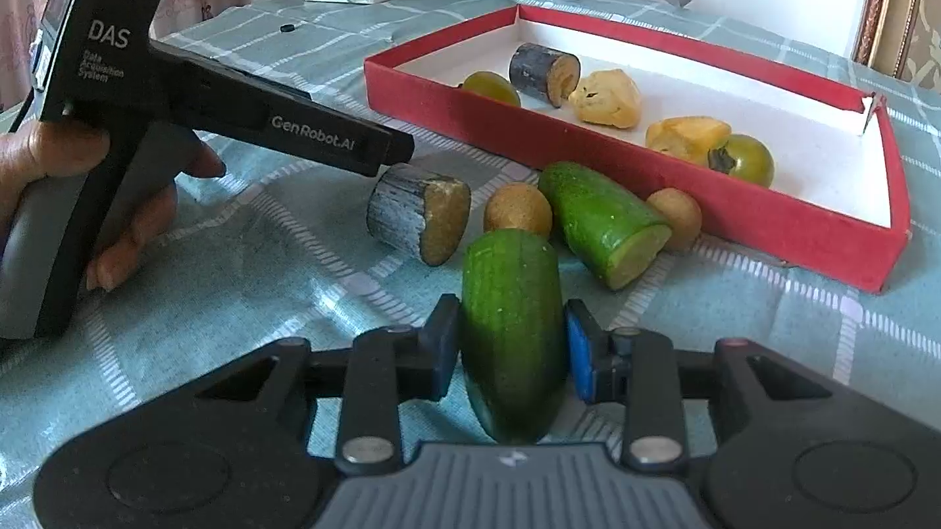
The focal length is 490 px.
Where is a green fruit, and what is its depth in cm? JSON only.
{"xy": [616, 234], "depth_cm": 17.0}
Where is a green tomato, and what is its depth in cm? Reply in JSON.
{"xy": [740, 157], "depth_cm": 21.9}
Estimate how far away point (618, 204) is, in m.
0.180
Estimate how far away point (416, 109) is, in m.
0.285
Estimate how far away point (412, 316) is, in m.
0.173
